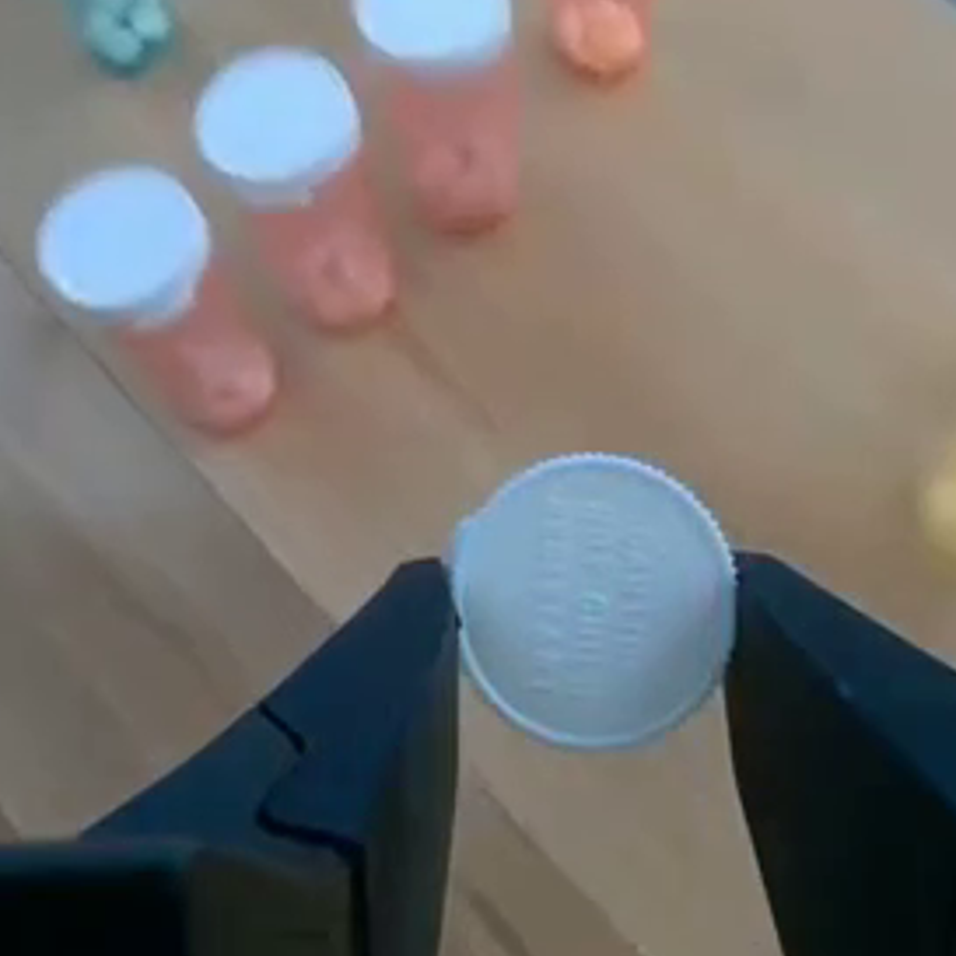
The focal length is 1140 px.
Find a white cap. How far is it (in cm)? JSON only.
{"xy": [593, 600], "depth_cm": 9.8}
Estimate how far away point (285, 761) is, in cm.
6.7
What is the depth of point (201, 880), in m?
0.039
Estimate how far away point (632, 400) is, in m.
0.233
